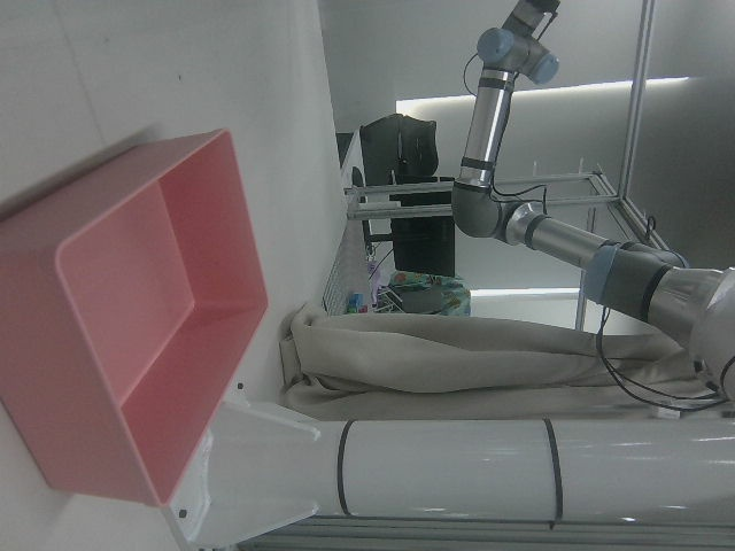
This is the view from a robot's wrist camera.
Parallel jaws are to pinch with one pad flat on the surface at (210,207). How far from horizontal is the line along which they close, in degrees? 0
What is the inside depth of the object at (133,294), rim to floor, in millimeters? 99
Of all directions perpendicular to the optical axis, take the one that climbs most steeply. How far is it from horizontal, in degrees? 82
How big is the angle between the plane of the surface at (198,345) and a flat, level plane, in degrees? 89
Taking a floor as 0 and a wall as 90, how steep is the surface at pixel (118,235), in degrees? 1
